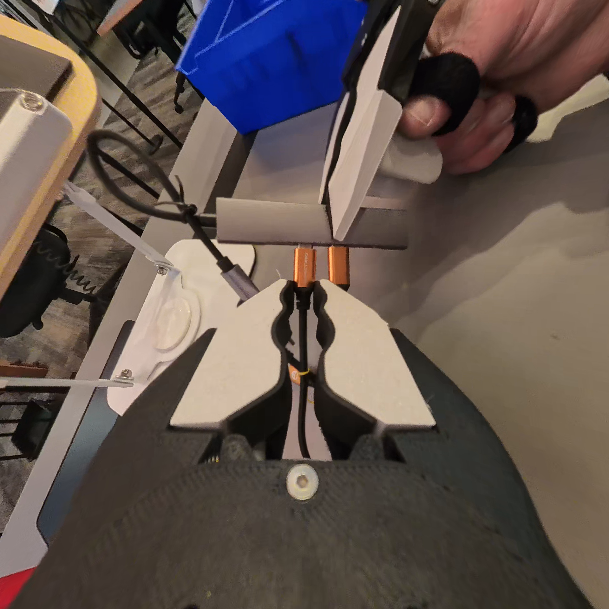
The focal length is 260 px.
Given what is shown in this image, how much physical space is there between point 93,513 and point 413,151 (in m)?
0.177

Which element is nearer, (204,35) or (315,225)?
(315,225)

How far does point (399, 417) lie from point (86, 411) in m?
0.420

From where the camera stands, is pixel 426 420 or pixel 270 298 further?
pixel 270 298

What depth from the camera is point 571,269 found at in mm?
153

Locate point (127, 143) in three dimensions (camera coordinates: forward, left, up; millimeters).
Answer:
(159, 110, 100)

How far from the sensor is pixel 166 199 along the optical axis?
42.2 centimetres

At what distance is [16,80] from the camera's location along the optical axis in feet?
0.560

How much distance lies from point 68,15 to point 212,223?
596.7 cm

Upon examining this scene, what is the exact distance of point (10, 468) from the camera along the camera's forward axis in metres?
1.754

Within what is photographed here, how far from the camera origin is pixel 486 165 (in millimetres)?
170

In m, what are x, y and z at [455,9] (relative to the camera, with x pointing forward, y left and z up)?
(0.125, -0.074, 0.145)

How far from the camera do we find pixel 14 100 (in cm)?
15.8

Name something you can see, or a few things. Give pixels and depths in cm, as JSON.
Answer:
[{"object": "tabletop", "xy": [494, 296], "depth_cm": 16.7}, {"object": "grey hub", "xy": [273, 225], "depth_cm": 13.2}]

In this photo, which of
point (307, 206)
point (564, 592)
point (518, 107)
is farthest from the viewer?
point (518, 107)

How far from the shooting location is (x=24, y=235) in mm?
159

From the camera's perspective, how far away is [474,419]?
0.064 m

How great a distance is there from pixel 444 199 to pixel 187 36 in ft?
14.653
